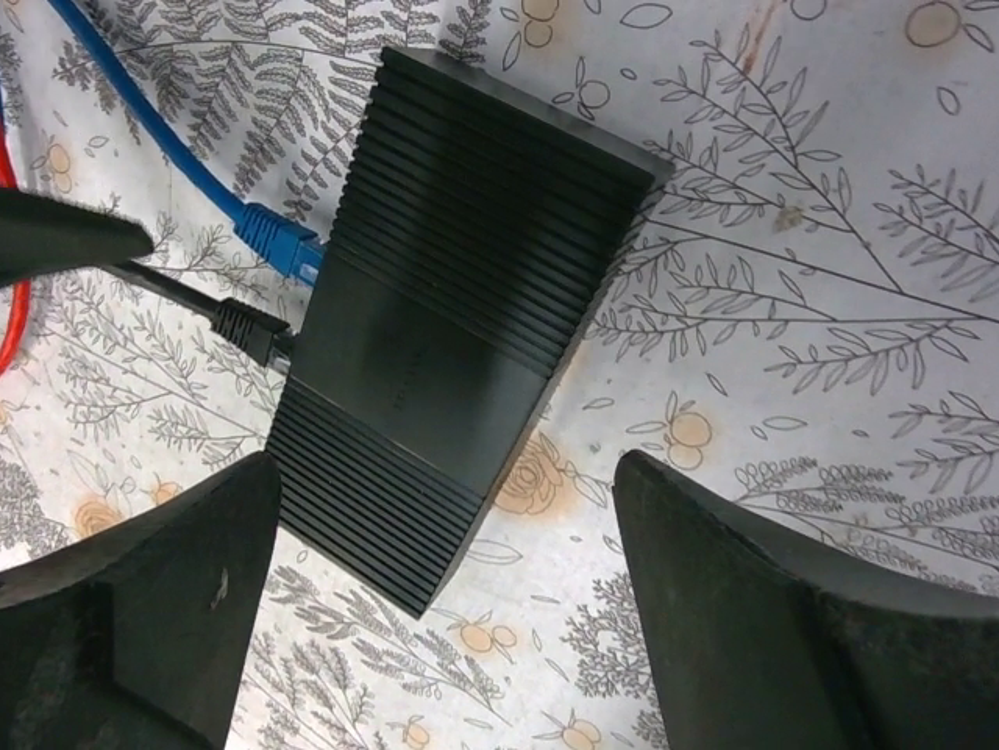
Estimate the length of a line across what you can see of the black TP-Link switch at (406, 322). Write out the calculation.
True size ~ 6.5 cm
Edges: (319, 278), (548, 393)
Size in the image = sqrt((548 - 319)**2 + (393 - 278)**2) = 256 px
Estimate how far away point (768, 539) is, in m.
0.09
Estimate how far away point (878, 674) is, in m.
0.06
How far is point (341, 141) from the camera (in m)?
0.19
